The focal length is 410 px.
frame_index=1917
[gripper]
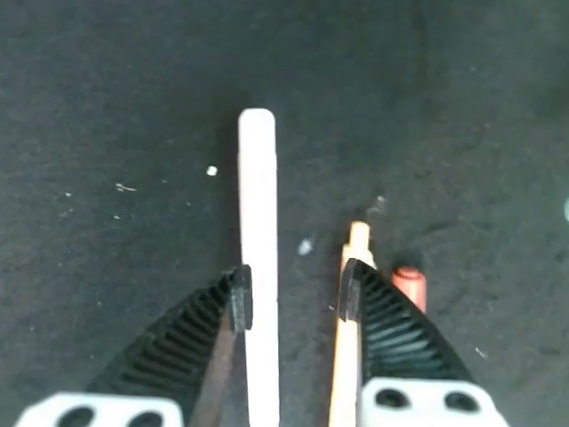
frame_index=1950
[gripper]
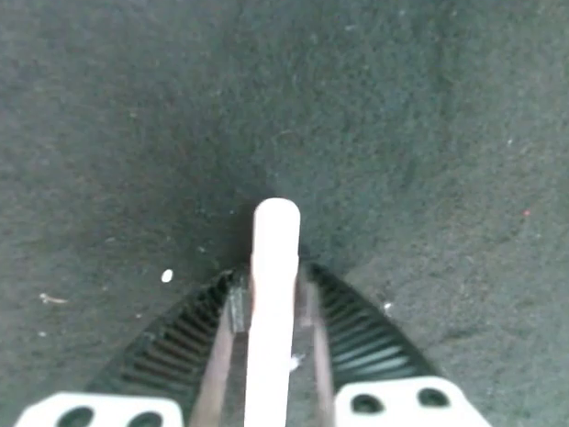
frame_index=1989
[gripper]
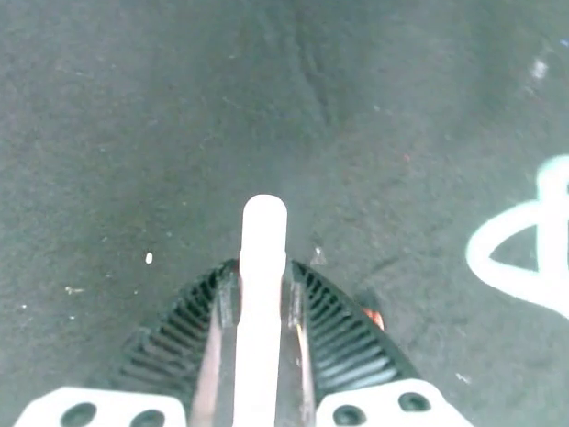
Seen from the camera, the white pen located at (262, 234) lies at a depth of 4.9 inches.
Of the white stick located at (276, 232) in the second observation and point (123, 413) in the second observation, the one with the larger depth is the white stick located at (276, 232) in the second observation.
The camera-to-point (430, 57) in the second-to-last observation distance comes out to 4.3 inches.
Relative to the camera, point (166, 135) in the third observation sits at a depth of 6.2 inches.
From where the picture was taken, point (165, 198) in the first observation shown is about 6.2 inches away.
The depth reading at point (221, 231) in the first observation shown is 6.4 inches.
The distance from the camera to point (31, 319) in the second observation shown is 4.7 inches.
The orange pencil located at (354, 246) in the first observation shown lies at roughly 6.7 inches from the camera.
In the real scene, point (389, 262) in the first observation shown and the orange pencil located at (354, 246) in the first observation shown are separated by 0.8 inches, point to point.
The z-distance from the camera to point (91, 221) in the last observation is 6.4 inches.
